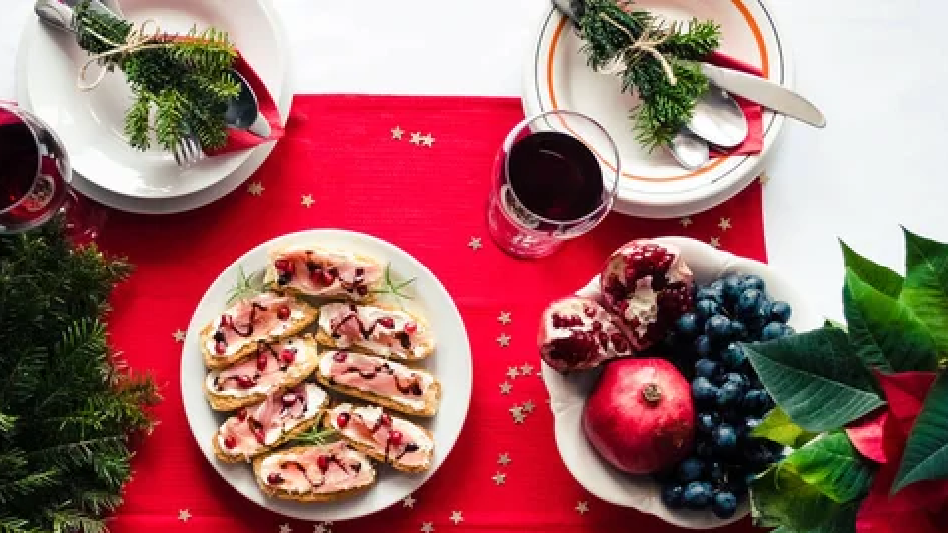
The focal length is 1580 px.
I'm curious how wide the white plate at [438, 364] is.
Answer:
about 0.26 m
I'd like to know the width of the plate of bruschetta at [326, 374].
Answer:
about 0.26 m
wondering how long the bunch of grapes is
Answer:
about 0.20 m
